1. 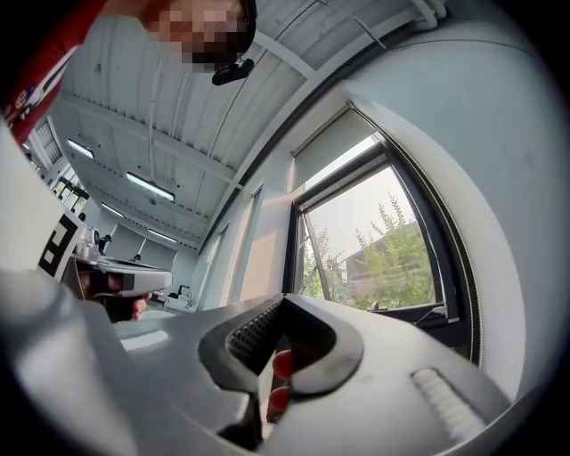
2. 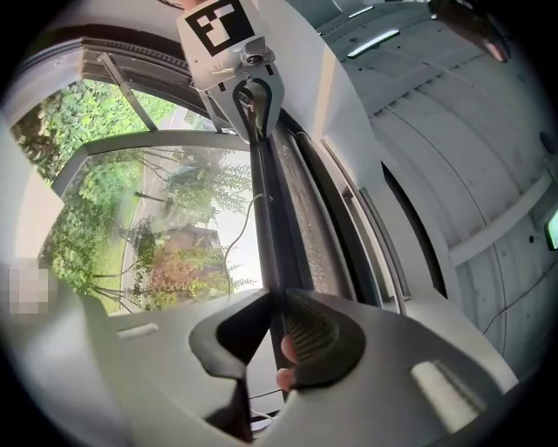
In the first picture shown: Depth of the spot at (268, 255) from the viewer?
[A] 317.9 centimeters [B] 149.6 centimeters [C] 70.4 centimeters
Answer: [C]
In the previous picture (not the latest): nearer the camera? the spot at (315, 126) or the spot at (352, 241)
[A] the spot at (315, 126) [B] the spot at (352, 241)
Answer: [B]
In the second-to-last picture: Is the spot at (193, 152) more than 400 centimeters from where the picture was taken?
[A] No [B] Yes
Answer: [A]
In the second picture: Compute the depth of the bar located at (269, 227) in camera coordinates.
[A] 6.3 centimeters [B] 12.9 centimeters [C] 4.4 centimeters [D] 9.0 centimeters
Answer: [B]
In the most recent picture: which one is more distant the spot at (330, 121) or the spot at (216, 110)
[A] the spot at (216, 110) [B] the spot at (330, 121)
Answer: [B]
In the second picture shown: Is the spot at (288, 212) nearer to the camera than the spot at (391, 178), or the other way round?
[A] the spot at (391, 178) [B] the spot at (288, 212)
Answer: [B]
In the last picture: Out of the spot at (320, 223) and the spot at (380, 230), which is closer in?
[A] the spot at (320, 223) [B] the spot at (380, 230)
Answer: [A]
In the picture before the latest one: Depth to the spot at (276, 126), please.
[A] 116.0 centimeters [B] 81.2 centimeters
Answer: [A]
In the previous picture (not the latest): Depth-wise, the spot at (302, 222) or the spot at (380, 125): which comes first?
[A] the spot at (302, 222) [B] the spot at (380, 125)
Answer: [B]
